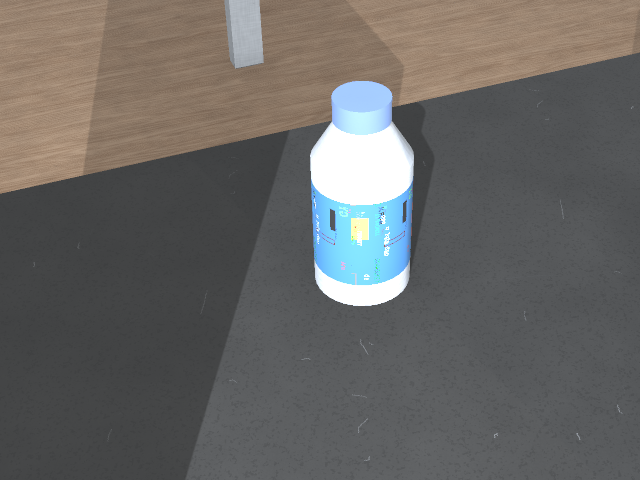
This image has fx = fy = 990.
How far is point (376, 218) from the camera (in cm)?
50.4
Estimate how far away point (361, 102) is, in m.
0.484
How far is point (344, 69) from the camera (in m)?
2.110
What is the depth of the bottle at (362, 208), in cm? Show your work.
Physical size: about 12.3 cm
Endpoints: (362, 81), (362, 305)
Size in pixels = 305 - 81 = 224 px
Distance = focal length * physical size / size in pixels = 990 * 12.3 / 224 = 54.4 cm
